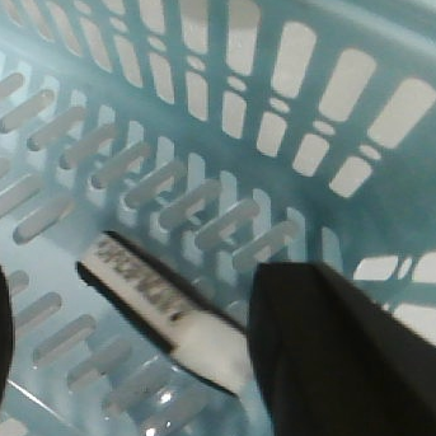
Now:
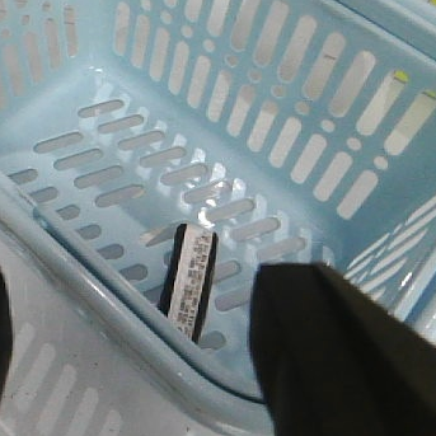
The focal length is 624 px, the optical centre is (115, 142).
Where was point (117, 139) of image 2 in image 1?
[24, 135]
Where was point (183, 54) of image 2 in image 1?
[60, 14]
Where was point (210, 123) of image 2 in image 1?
[136, 88]
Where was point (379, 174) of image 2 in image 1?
[372, 164]
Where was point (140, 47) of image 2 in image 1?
[10, 6]
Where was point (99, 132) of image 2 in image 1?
[0, 132]
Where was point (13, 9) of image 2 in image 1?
out of view
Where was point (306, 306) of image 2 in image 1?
on the gripper
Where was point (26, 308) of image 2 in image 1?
out of view
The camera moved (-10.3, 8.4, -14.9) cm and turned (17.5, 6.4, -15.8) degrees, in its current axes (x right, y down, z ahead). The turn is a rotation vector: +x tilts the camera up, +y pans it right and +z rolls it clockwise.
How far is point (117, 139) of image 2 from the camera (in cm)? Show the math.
In image 1: (24, 135)
Lens distortion: small
With the camera's turn undone = (24, 135) rotated by (-17.5, -6.4, 15.8) degrees = (-75, 294)
Disparity in x = -75 - 117 = -192 px
Pixels from centre = -75 - 115 = -190 px
Depth = (focal length · move right - pixels from centre · move ahead) / disparity = (624 · (-10.3) - (-190) · (-14.9)) / (-192) = (-6427.2 - 2831) / (-192) = -9258.2 / (-192) = 48.2 cm
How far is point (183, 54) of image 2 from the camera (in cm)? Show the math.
In image 1: (60, 14)
Lens distortion: small
With the camera's turn undone = (60, 14) rotated by (-17.5, -6.4, 15.8) degrees = (2, 184)
Disparity in x = 2 - 183 = -181 px
Pixels from centre = 2 - 115 = -113 px
Depth = (focal length · move right - pixels from centre · move ahead) / disparity = (624 · (-10.3) - (-113) · (-14.9)) / (-181) = (-6427.2 - 1683.7) / (-181) = -8110.9 / (-181) = 44.8 cm
